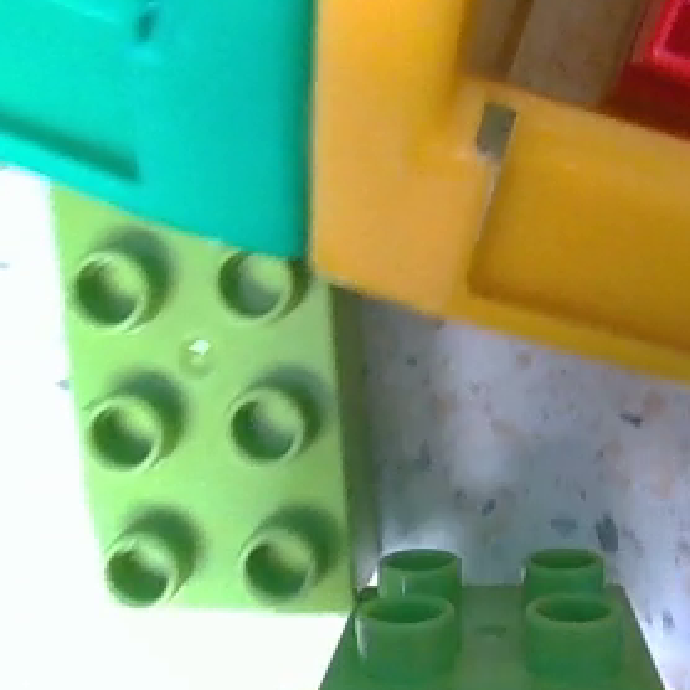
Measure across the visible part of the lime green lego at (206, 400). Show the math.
True size ≈ 2.9 cm
Opposite edges: (75, 411), (338, 389)
Size in the image = √((338 - 75)² + (411 - 389)²) = 264 px
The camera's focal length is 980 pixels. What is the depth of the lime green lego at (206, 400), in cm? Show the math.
Distance = focal length × true size / size in the image = 980 × 2.9 / 264 = 10.8 cm
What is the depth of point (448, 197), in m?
0.081
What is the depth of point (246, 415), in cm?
11.0
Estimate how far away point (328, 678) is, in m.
0.089
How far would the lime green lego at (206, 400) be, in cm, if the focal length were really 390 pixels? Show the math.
Distance = focal length × true size / size in the image = 390 × 2.9 / 264 = 4.3 cm
